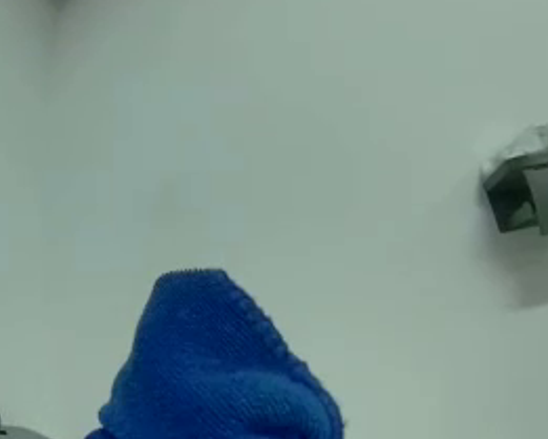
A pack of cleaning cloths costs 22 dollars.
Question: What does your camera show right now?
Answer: It shows a folded blue cloth against a pale, smooth surface, with a shiny grey fixture-like object partly visible at the right edge.

Question: Please determine whether the spot at (93, 227) is closer to the camera than the spot at (456, 187). Return a boolean.
Answer: False

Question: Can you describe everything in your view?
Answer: A bunched blue cloth with a stitched edge rises from the bottom of the view in front of a plain, pale surface. At the right edge there is a dark and silvery angular object that casts a soft shadow. A small greyish shape is just visible in the bottom left corner.

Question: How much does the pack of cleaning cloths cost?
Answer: 22 dollars

Question: How far away from the viewer does the bunched blue terry cloth near (217, 377) sit? Use mm. A rough figure will do.
Answer: ~86 millimetres

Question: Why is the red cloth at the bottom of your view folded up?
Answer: The cloth at the bottom is blue, not red, and the picture doesn't show why it is folded.

